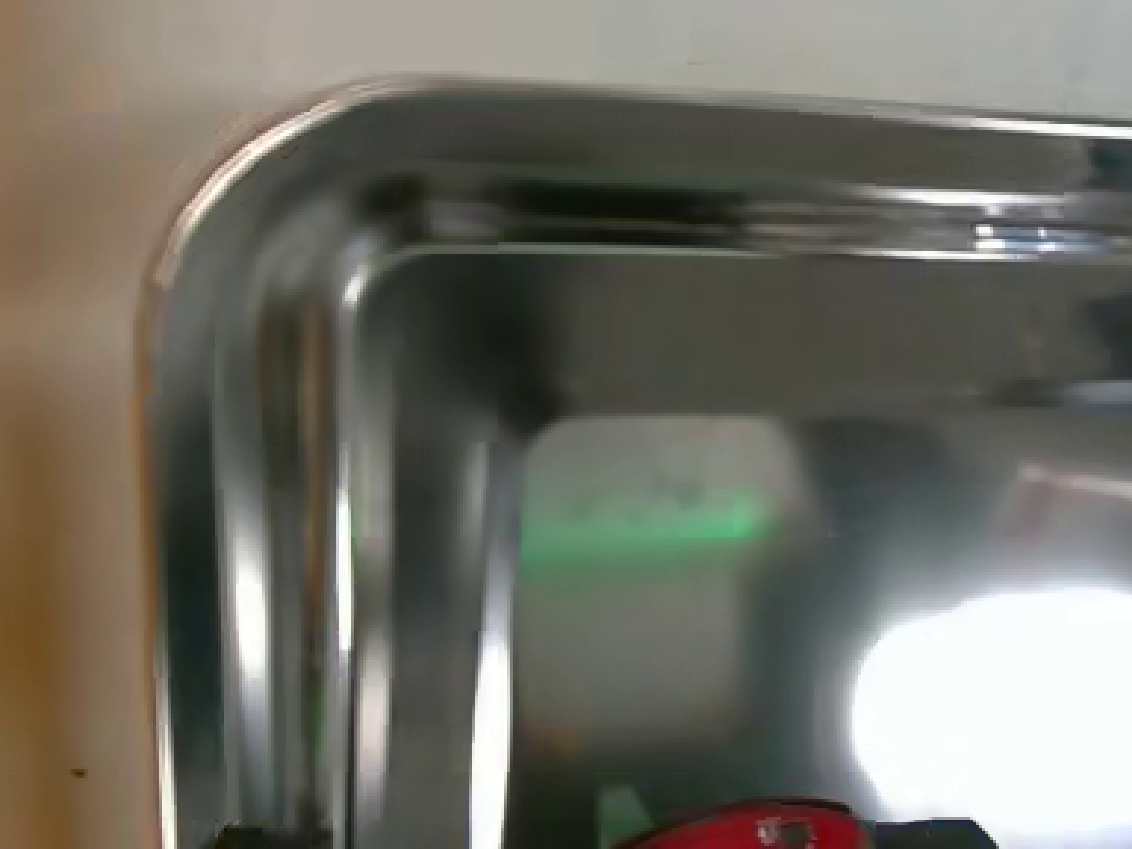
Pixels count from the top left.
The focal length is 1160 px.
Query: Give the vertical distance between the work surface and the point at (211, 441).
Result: 3 cm
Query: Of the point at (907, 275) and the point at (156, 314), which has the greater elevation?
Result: the point at (156, 314)
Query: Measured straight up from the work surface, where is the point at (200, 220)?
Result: 3 cm
